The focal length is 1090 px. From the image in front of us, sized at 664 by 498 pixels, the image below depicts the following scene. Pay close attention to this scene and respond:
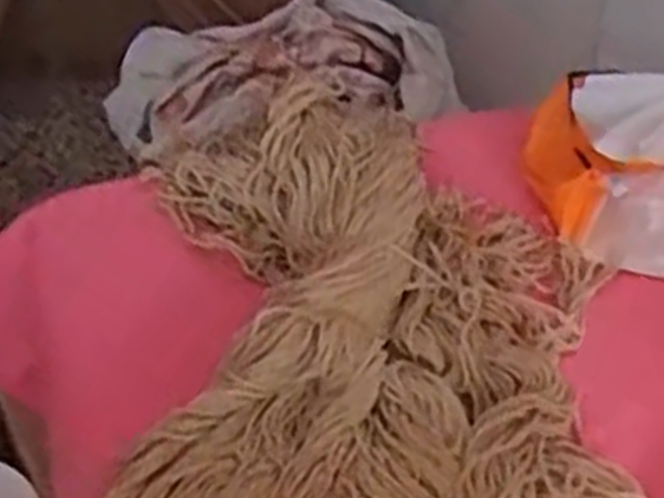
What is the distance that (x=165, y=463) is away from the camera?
45.4cm

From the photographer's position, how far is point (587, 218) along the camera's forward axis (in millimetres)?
614

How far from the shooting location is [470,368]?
0.48m

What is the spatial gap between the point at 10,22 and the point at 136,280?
1.84m

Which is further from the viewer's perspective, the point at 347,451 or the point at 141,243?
the point at 141,243

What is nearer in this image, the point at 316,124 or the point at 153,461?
the point at 153,461

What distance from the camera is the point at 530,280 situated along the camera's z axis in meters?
0.58

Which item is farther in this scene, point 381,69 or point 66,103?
point 66,103

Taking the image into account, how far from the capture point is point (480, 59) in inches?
51.41

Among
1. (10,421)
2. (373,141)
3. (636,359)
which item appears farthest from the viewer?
(10,421)

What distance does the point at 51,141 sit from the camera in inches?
97.22

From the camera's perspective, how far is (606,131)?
0.62 meters

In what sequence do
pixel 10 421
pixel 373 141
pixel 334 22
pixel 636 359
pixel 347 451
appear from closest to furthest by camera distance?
pixel 347 451, pixel 636 359, pixel 373 141, pixel 10 421, pixel 334 22

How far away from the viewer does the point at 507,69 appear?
128.4 cm

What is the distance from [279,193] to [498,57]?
2.486 ft

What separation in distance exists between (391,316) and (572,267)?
0.443 ft

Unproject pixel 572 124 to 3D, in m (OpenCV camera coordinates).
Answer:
(0.150, -0.078, 0.672)

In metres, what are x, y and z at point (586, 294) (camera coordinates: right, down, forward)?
(0.136, 0.025, 0.580)

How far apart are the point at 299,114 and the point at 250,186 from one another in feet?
0.17

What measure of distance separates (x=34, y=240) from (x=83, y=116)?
6.459ft

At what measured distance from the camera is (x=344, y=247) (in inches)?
21.19

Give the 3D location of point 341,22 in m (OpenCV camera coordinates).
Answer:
(0.010, -0.254, 1.228)

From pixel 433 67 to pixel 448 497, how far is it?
0.82 meters
